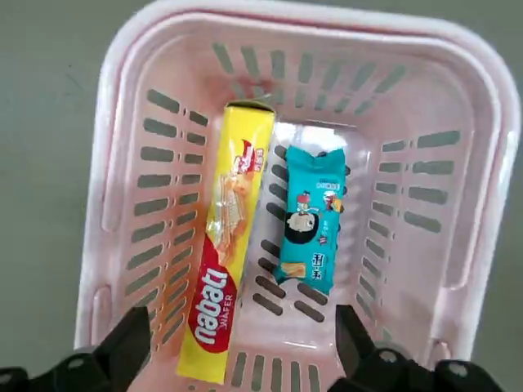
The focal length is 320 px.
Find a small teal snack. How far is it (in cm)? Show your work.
Pixel: (316, 177)
Edge pixels: (303, 281), (316, 157)
Apparent size = √((316 − 303)² + (281 − 157)²) = 125 px
Real size ≈ 10.7 cm
Distance = focal length × real size ÷ apparent size = 320 × 10.7 ÷ 125 = 27.4 cm
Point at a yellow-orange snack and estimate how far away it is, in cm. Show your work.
Pixel: (248, 124)
Edge pixels: (204, 238), (247, 246)
Apparent size = √((247 − 204)² + (246 − 238)²) = 44 px
Real size ≈ 2.9 cm
Distance = focal length × real size ÷ apparent size = 320 × 2.9 ÷ 44 = 21.1 cm
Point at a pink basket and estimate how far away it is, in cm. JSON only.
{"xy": [426, 91], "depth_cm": 17.7}
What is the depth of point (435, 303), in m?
0.17
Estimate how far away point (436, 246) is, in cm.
17.2
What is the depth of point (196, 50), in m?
0.17
